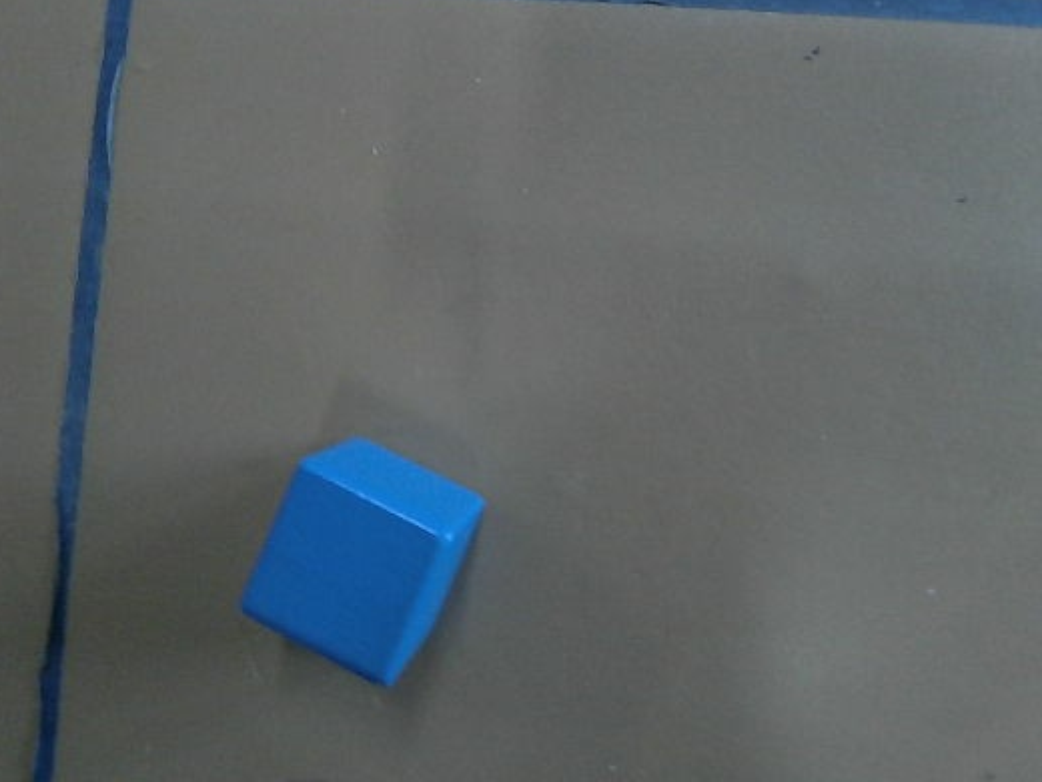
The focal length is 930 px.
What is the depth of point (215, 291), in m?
0.325
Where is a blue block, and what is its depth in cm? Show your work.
Pixel: (367, 540)
Edge pixels: (314, 649), (408, 462)
Span in the image = √((408 - 314)² + (649 - 462)²) = 209 px
Actual span ≈ 6.3 cm
Depth = focal length · actual span / span in the image = 930 · 6.3 / 209 = 28.0 cm
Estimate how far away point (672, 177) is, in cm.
30.1
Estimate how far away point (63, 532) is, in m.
0.333
